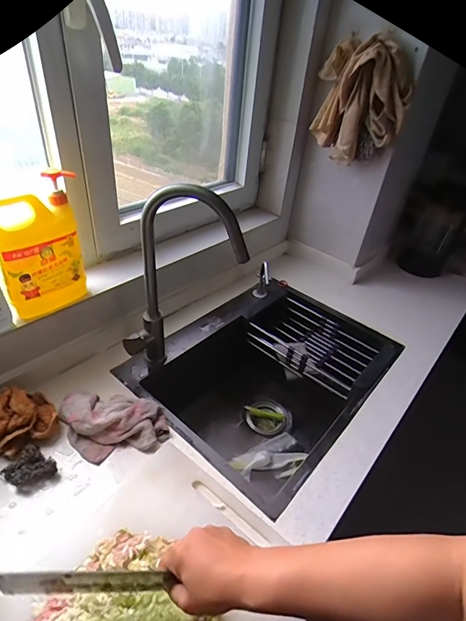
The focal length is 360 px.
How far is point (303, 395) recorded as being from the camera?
1.18 metres

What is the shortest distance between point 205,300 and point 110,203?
35.9 centimetres

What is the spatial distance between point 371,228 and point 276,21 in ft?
1.94

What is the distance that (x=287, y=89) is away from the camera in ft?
3.16

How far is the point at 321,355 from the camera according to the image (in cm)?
102.2

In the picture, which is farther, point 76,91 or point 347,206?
point 347,206

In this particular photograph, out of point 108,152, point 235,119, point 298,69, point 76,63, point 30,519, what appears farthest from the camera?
point 235,119

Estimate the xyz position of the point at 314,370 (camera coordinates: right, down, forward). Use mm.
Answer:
(207, 152, 922)

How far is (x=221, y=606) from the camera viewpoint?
1.161 feet

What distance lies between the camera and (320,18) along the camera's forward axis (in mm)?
845

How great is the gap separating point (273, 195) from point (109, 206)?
53.1 cm

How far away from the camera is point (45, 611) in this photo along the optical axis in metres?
0.45

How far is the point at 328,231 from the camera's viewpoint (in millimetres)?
1160

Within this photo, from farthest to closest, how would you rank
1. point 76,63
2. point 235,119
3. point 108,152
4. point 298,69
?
point 235,119 → point 298,69 → point 108,152 → point 76,63

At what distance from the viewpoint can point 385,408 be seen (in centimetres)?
82.0

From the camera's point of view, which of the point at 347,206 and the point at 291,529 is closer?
the point at 291,529

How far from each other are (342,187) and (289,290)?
1.056 feet

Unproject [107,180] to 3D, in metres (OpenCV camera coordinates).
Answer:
(-0.271, -0.280, 0.785)

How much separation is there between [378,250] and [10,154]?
3.313 ft

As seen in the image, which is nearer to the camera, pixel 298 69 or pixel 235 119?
pixel 298 69

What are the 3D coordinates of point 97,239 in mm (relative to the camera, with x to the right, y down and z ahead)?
(-312, -164, 837)

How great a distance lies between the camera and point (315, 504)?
61.3cm

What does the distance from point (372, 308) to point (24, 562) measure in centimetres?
104.4
